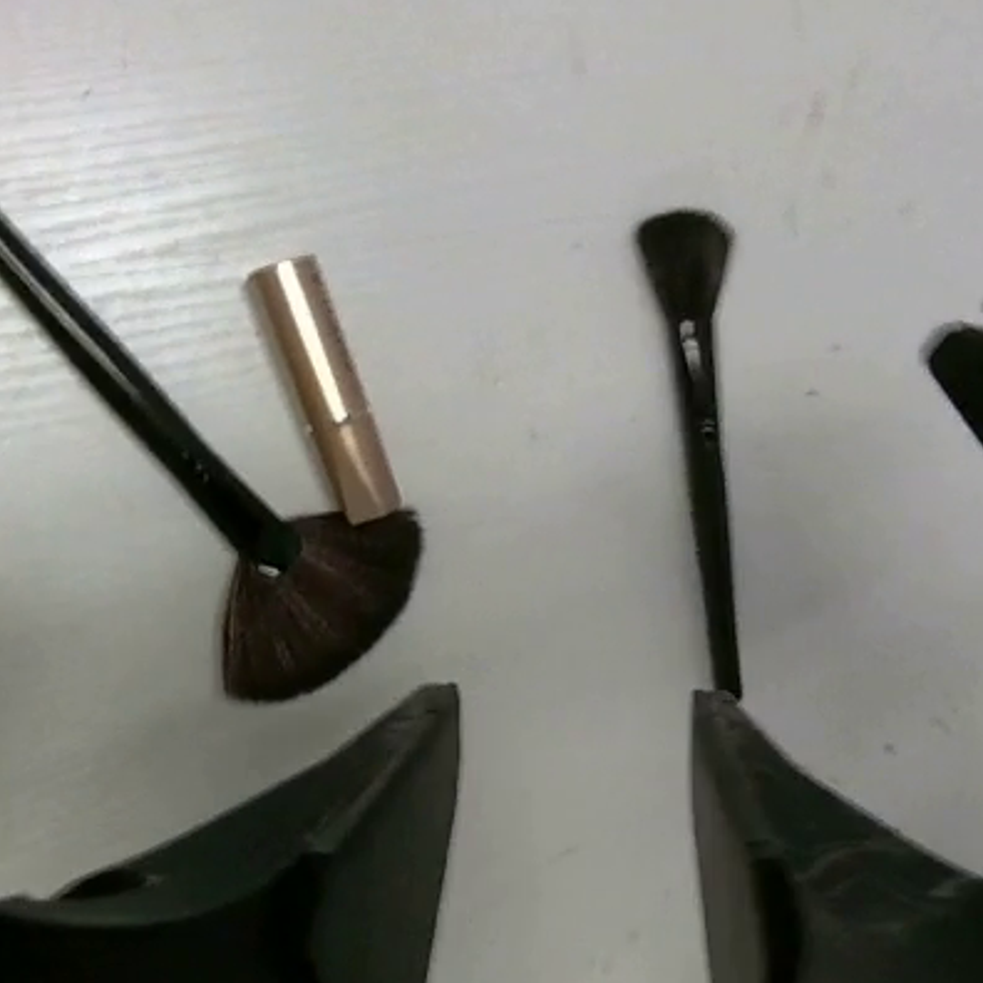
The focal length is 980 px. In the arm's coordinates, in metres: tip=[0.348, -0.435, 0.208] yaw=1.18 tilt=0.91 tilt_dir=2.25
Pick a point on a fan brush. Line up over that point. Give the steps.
Fan brush: at (316, 604)
Spot straight below the gripper: (294, 594)
Error right in the image: about 0.007 m
Error up in the image: about -0.004 m
Image right, in the arm's axes = (cos(yaw), sin(yaw)) = (cos(1.18), sin(1.18)) = (0.381, 0.925)
Image up, in the arm's axes = (-sin(yaw), cos(yaw)) = (-0.925, 0.381)
Move = error right * image right + error up * image up = 0.007 * (0.381, 0.925) + (-0.004) * (-0.925, 0.381) = (0.006, 0.005) m
Target = tip + move = (0.348, -0.435) + (0.006, 0.005) = (0.354, -0.430) m
Length of the move = sqrt(0.006^2 + 0.005^2) = 0.008 m
Lined up before the move (within 0.02 m)? 0.008 < 0.02, so yes
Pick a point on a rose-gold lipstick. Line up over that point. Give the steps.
Rose-gold lipstick: at (323, 390)
Spot straight below the gripper: (294, 594)
Error right in the image: about 0.009 m
Error up in the image: about 0.061 m
Image right, in the arm's axes = (cos(yaw), sin(yaw)) = (cos(1.18), sin(1.18)) = (0.381, 0.925)
Image up, in the arm's axes = (-sin(yaw), cos(yaw)) = (-0.925, 0.381)
Move = error right * image right + error up * image up = 0.009 * (0.381, 0.925) + 0.061 * (-0.925, 0.381) = (-0.053, 0.032) m
Target = tip + move = (0.348, -0.435) + (-0.053, 0.032) = (0.295, -0.403) m
Length of the move = sqrt((-0.053)^2 + 0.032^2) = 0.062 m
Lined up before the move (within 0.02 m)? 0.062 >= 0.02, so no
